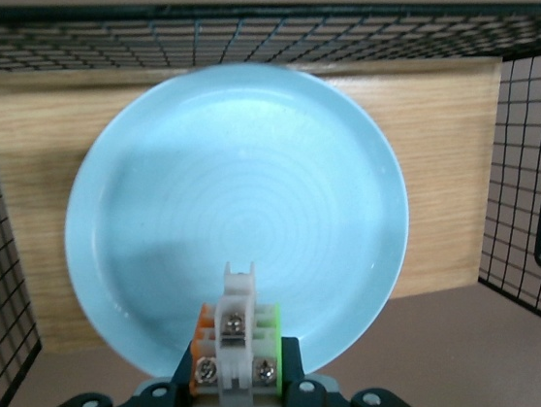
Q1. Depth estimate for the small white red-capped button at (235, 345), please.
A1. Approx. 0.109 m.

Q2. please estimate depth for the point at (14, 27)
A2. Approx. 0.106 m.

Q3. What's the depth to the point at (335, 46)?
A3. Approx. 0.169 m.

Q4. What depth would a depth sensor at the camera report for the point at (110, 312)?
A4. Approx. 0.196 m.

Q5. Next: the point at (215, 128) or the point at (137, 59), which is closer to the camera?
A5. The point at (137, 59).

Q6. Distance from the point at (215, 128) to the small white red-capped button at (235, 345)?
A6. Approx. 0.121 m.

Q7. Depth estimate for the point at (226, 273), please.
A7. Approx. 0.126 m.

